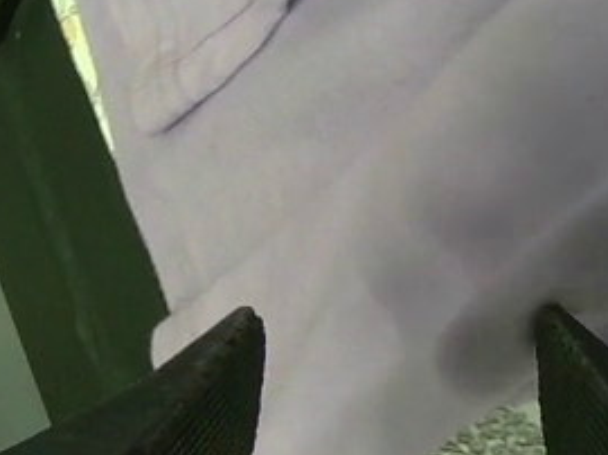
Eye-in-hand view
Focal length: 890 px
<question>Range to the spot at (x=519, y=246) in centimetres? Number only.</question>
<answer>15.3</answer>
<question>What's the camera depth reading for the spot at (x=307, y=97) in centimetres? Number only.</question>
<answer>21.5</answer>
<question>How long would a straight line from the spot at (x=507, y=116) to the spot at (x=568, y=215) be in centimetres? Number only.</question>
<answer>2.0</answer>
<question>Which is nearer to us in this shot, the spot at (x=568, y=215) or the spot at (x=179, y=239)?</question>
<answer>spot at (x=568, y=215)</answer>
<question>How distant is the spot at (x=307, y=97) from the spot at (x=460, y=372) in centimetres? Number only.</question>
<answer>8.1</answer>
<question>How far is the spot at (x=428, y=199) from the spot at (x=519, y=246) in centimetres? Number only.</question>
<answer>2.0</answer>
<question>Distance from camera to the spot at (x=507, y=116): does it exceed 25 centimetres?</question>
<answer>no</answer>
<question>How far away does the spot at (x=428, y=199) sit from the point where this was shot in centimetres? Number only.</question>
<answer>16.4</answer>
